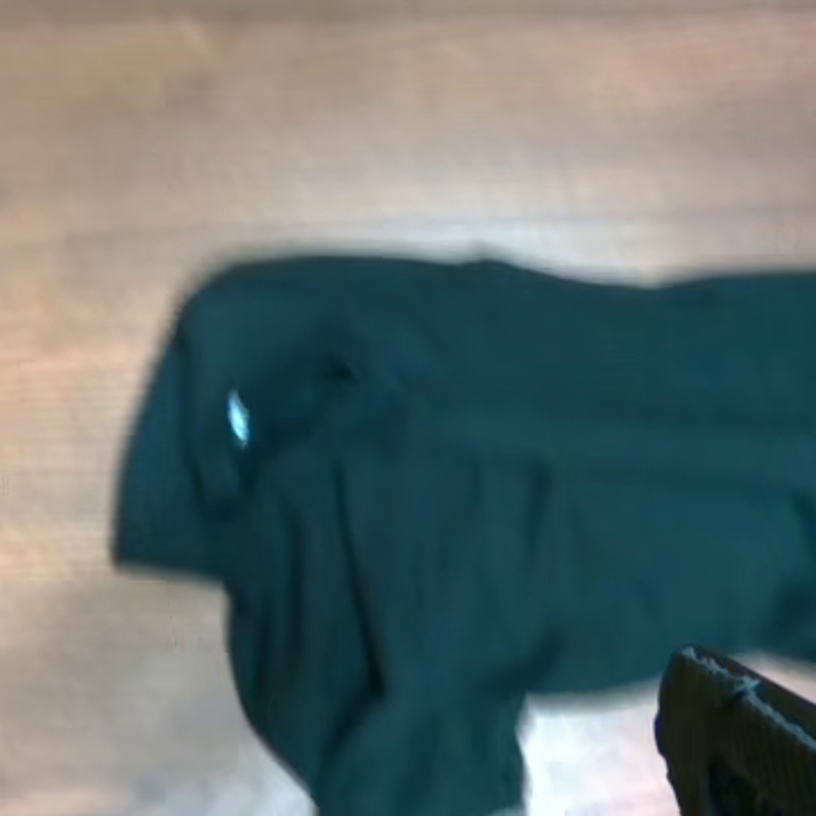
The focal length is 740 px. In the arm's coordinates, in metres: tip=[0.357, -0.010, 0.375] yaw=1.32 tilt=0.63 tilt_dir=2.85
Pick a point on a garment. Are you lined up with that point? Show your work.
Garment: pixel (515, 477)
Where the gripper would land, going straight down: (292, 569)
Offset right in the image ≈ 0.146 m
Offset up in the image ≈ 0.060 m
Image right, in the arm's axes = (cos(yaw), sin(yaw)) = (cos(1.32), sin(1.32)) = (0.248, 0.969)
Image up, in the arm's axes = (-sin(yaw), cos(yaw)) = (-0.969, 0.248)
Move = offset right × image right + offset up × image up = 0.146 × (0.248, 0.969) + 0.060 × (-0.969, 0.248) = (-0.022, 0.156) m
Target = tip + move = (0.357, -0.010) + (-0.022, 0.156) = (0.335, 0.146) m
Distance to move = √((-0.022)² + 0.156²) = 0.158 m
Lined up (within 0.02 m)? 0.158 ≥ 0.02, so no
